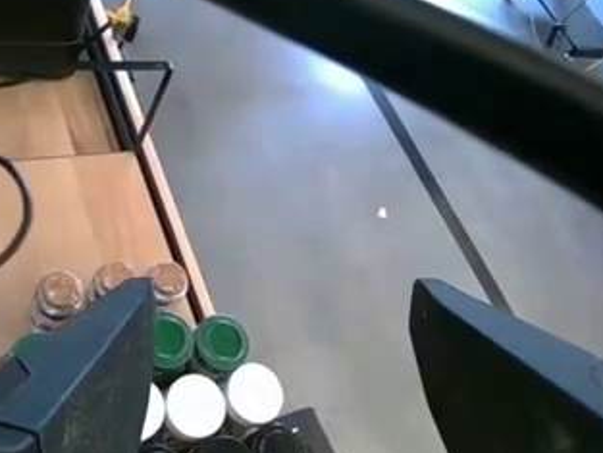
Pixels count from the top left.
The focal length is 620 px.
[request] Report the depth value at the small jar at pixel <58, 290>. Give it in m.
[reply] From the lens, the small jar at pixel <58, 290> is about 0.503 m away.
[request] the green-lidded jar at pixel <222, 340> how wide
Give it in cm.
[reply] The breadth of the green-lidded jar at pixel <222, 340> is about 4.2 cm.
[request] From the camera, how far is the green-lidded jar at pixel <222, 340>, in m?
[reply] In this image, the depth of the green-lidded jar at pixel <222, 340> is roughly 0.480 m.
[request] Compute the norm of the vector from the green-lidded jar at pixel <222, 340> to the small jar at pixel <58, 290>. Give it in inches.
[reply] A straight line from the green-lidded jar at pixel <222, 340> to the small jar at pixel <58, 290> would be 5.5 in long.
